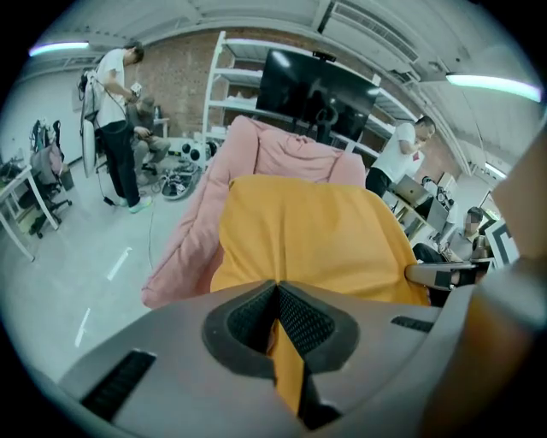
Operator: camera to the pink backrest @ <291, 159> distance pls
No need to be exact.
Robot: About 0.53 m
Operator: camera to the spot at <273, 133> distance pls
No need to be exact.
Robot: About 0.51 m
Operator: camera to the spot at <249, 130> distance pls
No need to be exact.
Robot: About 0.48 m
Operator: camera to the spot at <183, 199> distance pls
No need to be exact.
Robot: About 1.22 m
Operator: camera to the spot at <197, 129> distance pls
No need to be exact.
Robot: About 1.86 m
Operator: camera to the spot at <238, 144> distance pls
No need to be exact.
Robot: About 0.45 m
